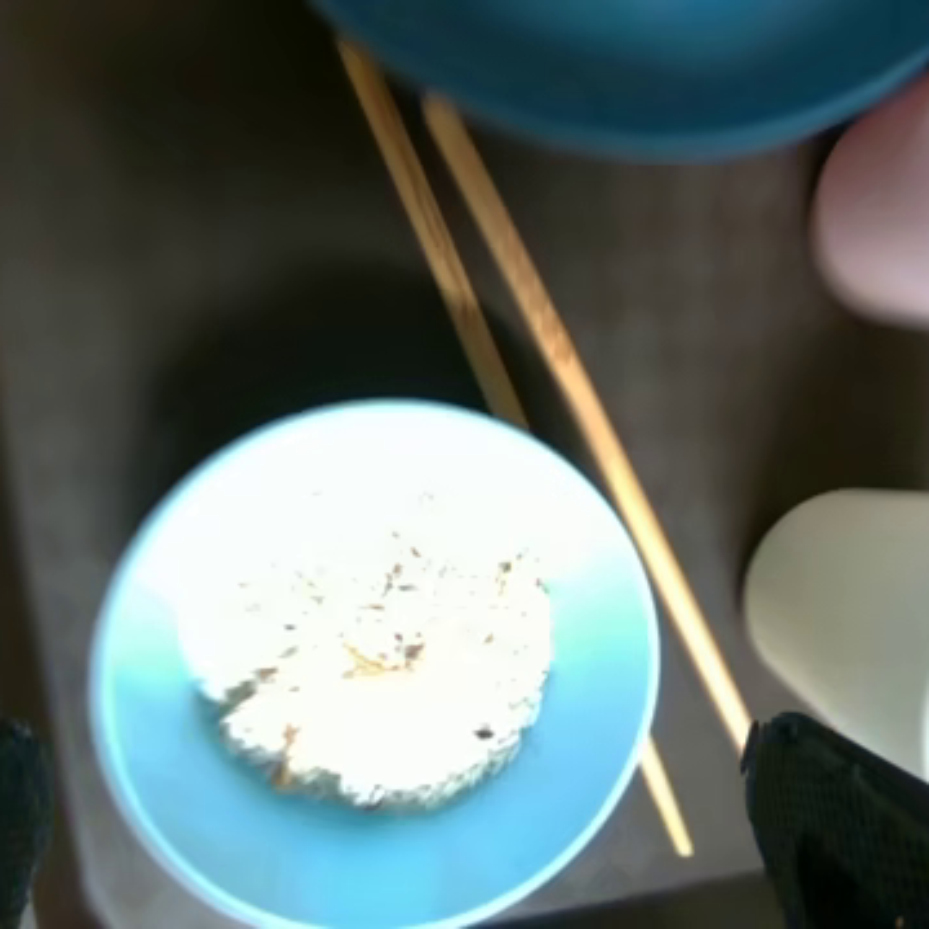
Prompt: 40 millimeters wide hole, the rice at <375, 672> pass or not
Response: No.

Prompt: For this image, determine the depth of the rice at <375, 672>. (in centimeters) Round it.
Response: 22 centimeters.

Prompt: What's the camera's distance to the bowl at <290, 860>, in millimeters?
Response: 196 millimeters.

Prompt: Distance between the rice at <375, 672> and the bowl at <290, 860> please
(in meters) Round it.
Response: 0.05 meters.

